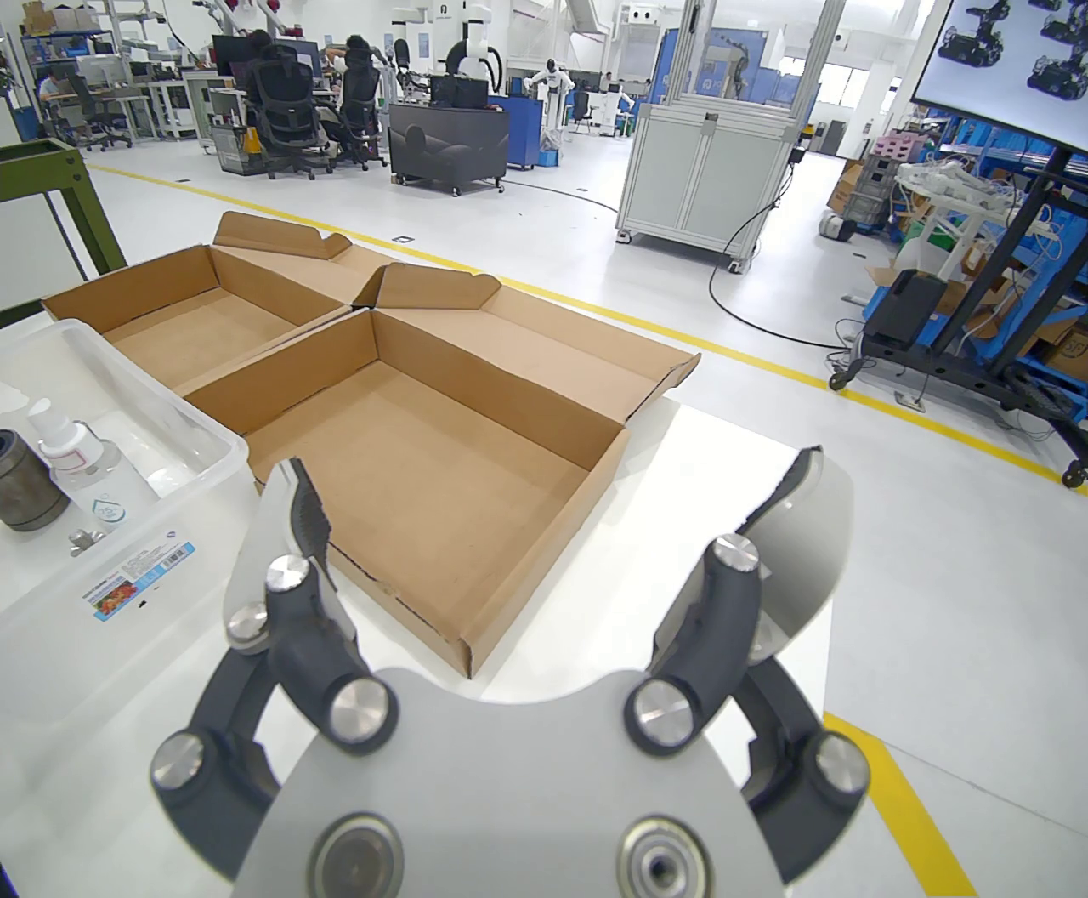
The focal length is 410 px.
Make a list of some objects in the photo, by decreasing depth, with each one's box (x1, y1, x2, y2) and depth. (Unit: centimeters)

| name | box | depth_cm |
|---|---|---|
| black office chair | [571, 90, 591, 134] | 643.6 |
| black office chair | [323, 50, 388, 170] | 386.7 |
| black office chair | [251, 54, 334, 180] | 332.9 |
| open brown cardboard box | [43, 212, 392, 395] | 54.4 |
| open brown cardboard box | [187, 264, 699, 676] | 42.7 |
| small metal part | [713, 533, 759, 572] | 8.3 |
| small metal part | [265, 554, 309, 593] | 8.2 |
| small metal part | [227, 600, 268, 643] | 7.9 |
| small metal part | [815, 732, 870, 795] | 6.1 |
| small metal part | [151, 731, 204, 790] | 6.0 |
| small metal part | [329, 678, 389, 745] | 5.5 |
| small metal part | [633, 679, 694, 748] | 5.5 |

